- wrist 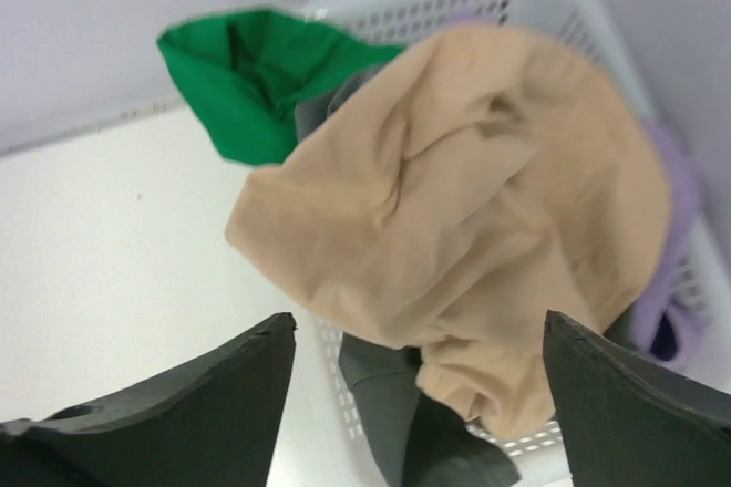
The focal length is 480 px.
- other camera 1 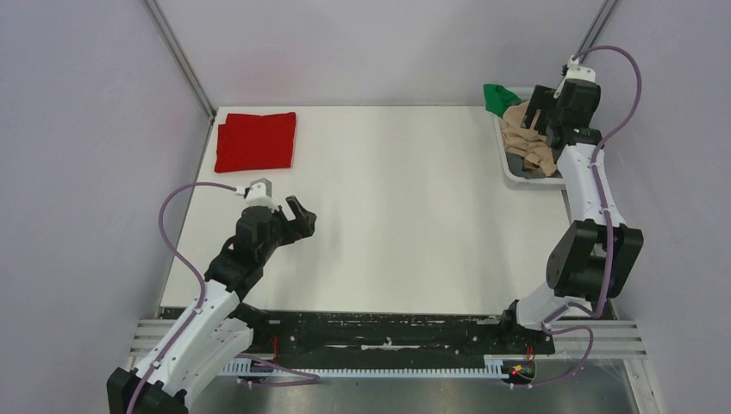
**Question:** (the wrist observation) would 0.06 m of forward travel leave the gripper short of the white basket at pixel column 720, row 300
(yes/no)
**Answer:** yes

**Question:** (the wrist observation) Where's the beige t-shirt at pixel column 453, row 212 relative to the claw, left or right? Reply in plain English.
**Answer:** Relative to my fingers, the beige t-shirt at pixel column 453, row 212 is on my right.

